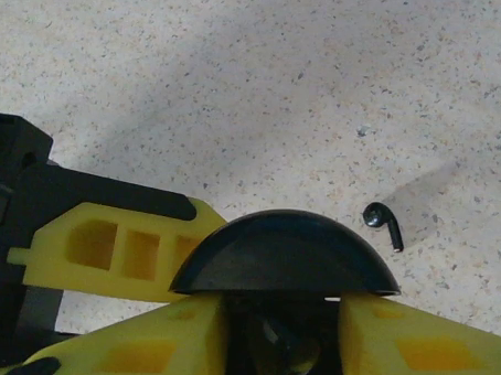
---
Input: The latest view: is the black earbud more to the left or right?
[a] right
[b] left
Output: a
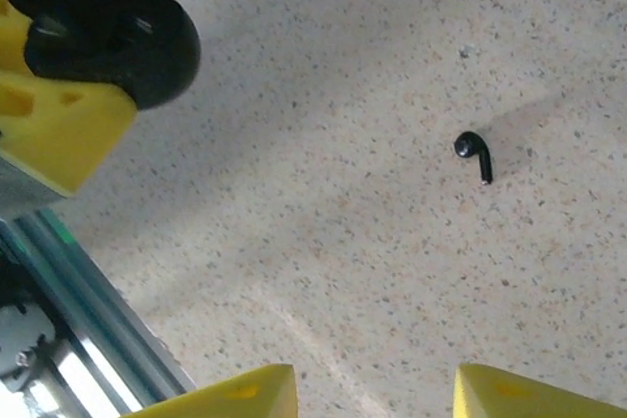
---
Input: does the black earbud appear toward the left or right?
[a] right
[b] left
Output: a
